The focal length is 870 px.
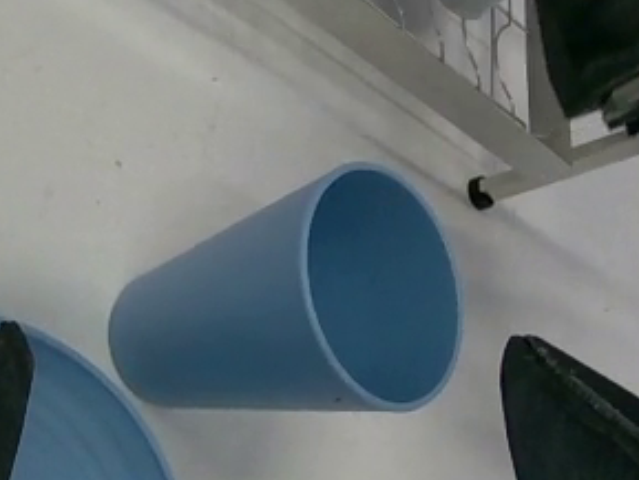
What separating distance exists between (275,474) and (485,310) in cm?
22.8

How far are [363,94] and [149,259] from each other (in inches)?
8.22

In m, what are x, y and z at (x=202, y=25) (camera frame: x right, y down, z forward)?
(-0.061, -0.111, 0.449)

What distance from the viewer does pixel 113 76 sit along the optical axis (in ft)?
1.31

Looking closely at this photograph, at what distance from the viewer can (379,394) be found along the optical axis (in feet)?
1.01

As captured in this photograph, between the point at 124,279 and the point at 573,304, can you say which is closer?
the point at 124,279

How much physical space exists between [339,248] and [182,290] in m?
0.07

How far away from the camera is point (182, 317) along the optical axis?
1.057ft

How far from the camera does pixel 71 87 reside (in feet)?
1.24

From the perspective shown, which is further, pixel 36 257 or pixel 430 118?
pixel 430 118

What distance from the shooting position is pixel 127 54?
0.41m

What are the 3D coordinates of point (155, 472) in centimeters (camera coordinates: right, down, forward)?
(-6.4, 9.1, 33.7)

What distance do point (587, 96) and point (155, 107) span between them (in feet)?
0.64

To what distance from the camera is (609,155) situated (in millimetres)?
557

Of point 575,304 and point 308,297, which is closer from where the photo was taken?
point 308,297

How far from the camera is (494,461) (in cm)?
55.0

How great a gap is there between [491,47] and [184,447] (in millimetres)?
414

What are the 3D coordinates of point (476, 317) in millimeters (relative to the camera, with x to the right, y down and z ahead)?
(103, 51, 575)

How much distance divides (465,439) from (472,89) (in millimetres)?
211

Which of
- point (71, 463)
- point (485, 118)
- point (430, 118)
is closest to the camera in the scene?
point (71, 463)

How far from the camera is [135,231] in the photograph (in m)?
0.39

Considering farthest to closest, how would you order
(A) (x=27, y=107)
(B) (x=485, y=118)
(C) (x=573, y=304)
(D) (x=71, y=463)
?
(C) (x=573, y=304) > (B) (x=485, y=118) > (A) (x=27, y=107) > (D) (x=71, y=463)

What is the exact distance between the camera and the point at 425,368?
12.61 inches
